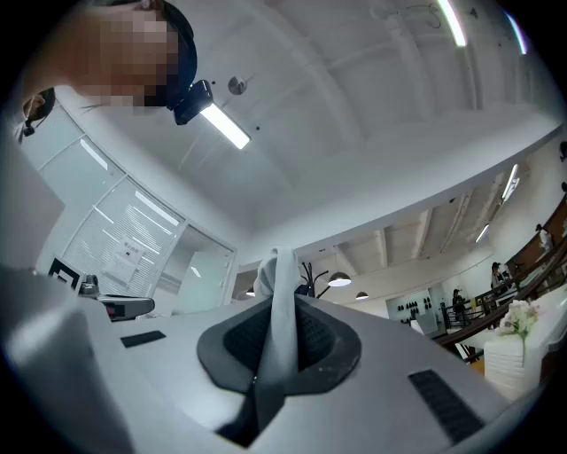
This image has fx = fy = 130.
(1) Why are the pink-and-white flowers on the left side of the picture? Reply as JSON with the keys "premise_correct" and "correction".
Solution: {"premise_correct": false, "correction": "The flowers are on the right side of the picture, not the left."}
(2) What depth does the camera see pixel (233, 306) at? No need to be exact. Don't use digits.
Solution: eight centimetres
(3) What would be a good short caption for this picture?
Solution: Fisheye view of a bright white interior
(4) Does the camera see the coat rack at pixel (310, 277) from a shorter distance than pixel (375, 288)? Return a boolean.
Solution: true
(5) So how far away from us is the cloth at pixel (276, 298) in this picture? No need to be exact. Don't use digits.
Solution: ten centimetres
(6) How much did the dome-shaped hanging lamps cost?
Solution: The photo doesn't show what the lamps cost, so I can't tell.
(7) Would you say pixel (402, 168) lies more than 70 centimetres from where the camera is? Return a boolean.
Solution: true
